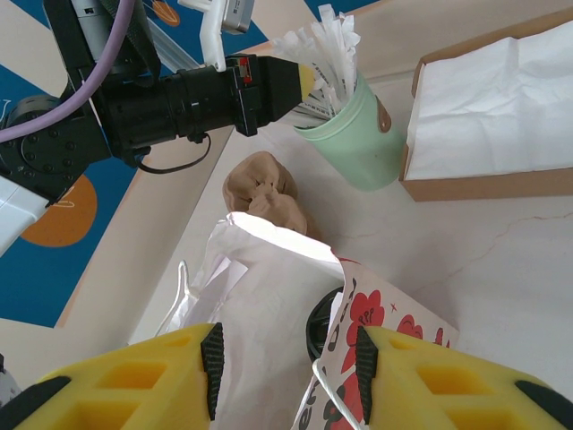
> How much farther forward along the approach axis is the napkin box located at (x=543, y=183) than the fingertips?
about 268 mm
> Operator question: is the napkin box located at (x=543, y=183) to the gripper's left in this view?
no
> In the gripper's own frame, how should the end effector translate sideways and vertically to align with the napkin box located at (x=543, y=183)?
262 mm to the right, 59 mm down
